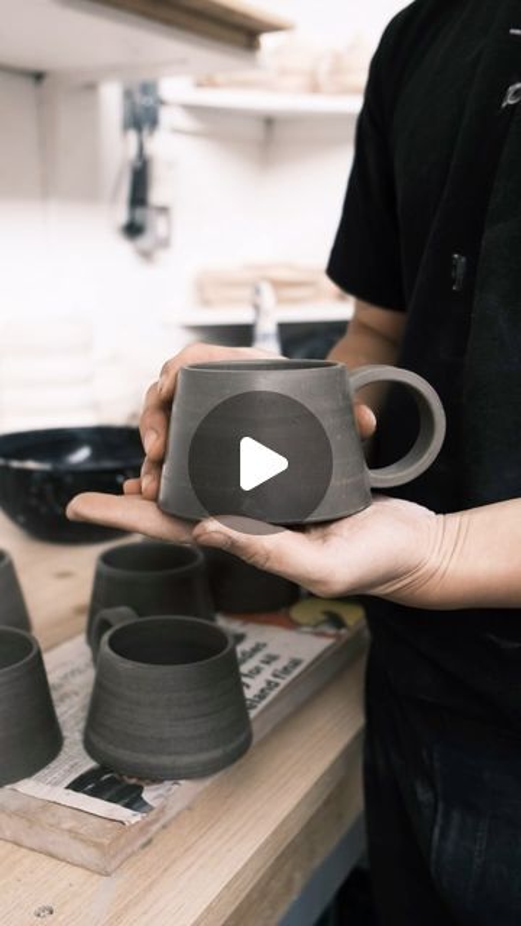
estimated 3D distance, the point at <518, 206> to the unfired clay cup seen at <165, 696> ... 32 cm
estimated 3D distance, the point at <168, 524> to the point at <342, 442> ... 10 cm
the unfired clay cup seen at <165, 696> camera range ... 76 cm
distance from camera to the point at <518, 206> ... 74 cm
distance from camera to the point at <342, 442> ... 72 cm
